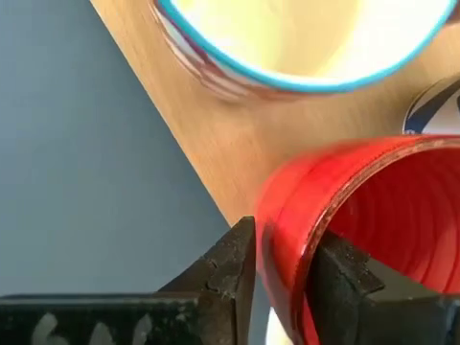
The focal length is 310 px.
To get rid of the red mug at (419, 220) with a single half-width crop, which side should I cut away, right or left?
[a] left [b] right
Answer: b
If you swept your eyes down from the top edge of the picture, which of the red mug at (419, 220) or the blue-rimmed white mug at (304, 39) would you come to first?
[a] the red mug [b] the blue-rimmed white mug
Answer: b
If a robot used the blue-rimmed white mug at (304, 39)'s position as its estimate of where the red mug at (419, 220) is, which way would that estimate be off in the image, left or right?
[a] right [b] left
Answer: b
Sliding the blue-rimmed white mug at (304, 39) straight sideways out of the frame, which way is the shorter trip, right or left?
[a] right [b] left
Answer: a
